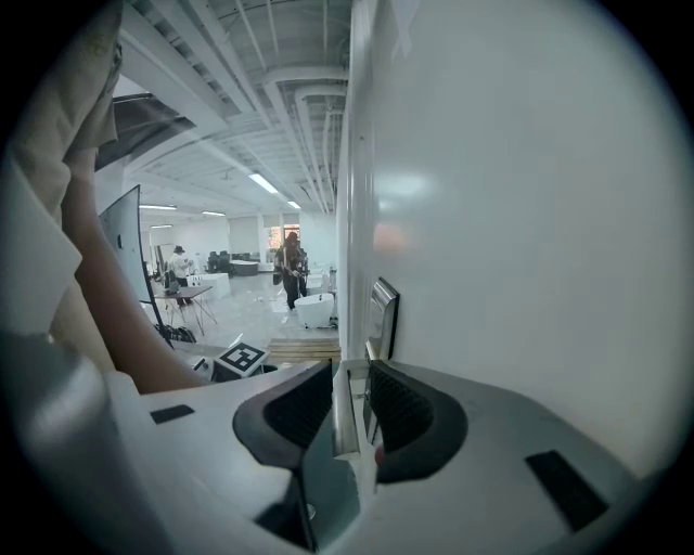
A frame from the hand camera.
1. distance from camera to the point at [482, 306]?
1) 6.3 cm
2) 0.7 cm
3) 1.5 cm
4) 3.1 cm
1
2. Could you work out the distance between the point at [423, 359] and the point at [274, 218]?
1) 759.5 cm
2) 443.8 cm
2
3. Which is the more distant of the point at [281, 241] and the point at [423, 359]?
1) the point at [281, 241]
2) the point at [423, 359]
1
